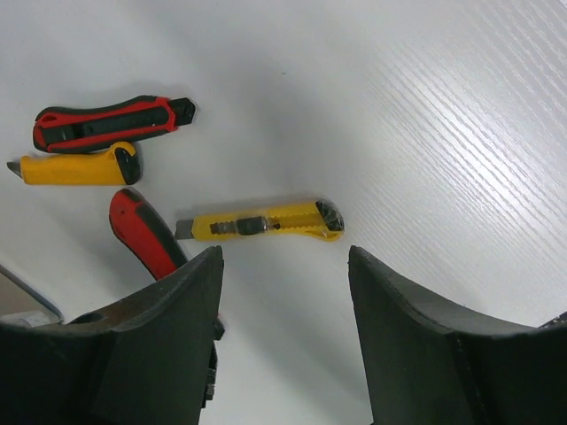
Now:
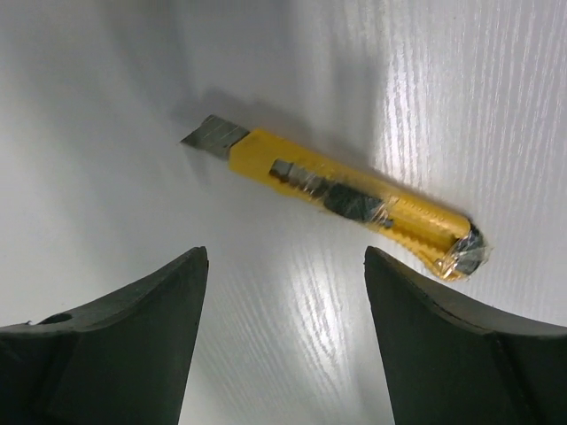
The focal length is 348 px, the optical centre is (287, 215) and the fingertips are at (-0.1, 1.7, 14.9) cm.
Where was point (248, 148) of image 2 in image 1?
[197, 227]
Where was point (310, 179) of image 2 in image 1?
[226, 225]
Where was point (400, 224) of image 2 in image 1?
[281, 222]
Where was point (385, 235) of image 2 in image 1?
[281, 232]
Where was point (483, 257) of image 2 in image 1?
[337, 215]
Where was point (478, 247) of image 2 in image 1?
[330, 210]
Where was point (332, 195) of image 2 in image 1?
[238, 227]
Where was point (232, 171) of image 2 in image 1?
[198, 241]
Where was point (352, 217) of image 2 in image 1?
[256, 232]
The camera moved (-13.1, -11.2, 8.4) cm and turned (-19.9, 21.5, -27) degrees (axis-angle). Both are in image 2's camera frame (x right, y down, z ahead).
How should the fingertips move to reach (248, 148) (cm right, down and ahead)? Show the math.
Match in image 1: (197, 227)
Lens distortion: small
Corrected for the turn = (197, 227) rotated by (19.9, -21.5, 27) degrees = (63, 2)
Parallax in x = 63 - 248 = -185 px
Pixels from centre = 63 - 287 = -224 px
Depth = (focal length · move right - pixels from centre · move ahead) / parallax = (348 · (-13.1) - (-224) · 8.4) / (-185) = (-4558.8 - (-1881.6)) / (-185) = -2677.2 / (-185) = 14.5 cm
Right of the camera = (x - centre x) · depth / focal length = (248 - 287) · 14.5 / 348 = -1.6 cm
Down from the camera = (y - centre y) · depth / focal length = (148 - 215) · 14.5 / 348 = -2.8 cm
From the fingertips = (right, down, depth) - fingertips = (-1.6, -2.8, 14.5) - (-0.1, 1.7, 14.9) = (-1.5, -4.5, -0.4) cm
Between the fingers? no
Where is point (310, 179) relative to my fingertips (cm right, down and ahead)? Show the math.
Match in image 1: (226, 225)
Lens distortion: small
Corrected for the turn = (226, 225) rotated by (19.9, -21.5, 27) degrees = (103, 23)
Parallax in x = 103 - 310 = -207 px
Pixels from centre = 103 - 287 = -184 px
Depth = (focal length · move right - pixels from centre · move ahead) / parallax = (348 · (-13.1) - (-184) · 8.4) / (-207) = (-4558.8 - (-1545.6)) / (-207) = -3013.2 / (-207) = 14.6 cm
Right of the camera = (x - centre x) · depth / focal length = (310 - 287) · 14.6 / 348 = 1.0 cm
Down from the camera = (y - centre y) · depth / focal length = (179 - 215) · 14.6 / 348 = -1.5 cm
From the fingertips = (right, down, depth) - fingertips = (1.0, -1.5, 14.6) - (-0.1, 1.7, 14.9) = (1.1, -3.2, -0.3) cm
Between the fingers? no
